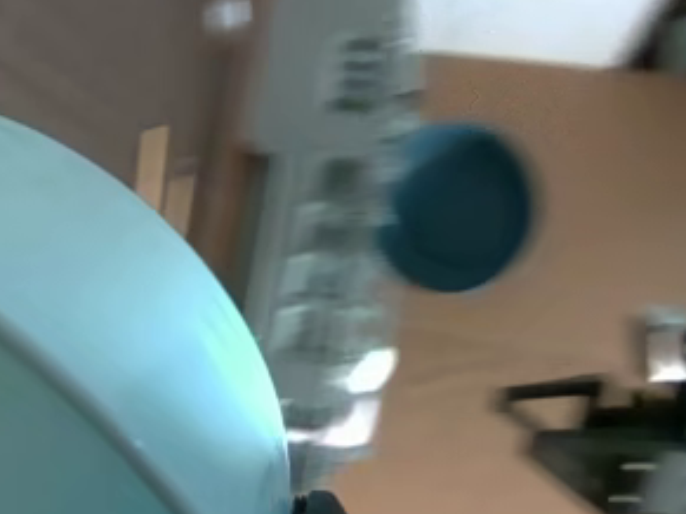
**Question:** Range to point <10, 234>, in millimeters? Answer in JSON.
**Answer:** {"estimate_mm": 67}

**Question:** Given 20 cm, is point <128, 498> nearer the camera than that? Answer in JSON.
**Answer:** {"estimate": true}

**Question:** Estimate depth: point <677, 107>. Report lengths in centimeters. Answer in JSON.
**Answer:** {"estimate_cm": 111.4}

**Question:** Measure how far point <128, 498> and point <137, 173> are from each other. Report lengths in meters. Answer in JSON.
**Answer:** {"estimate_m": 0.309}

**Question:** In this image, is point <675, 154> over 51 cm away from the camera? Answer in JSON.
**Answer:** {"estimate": true}

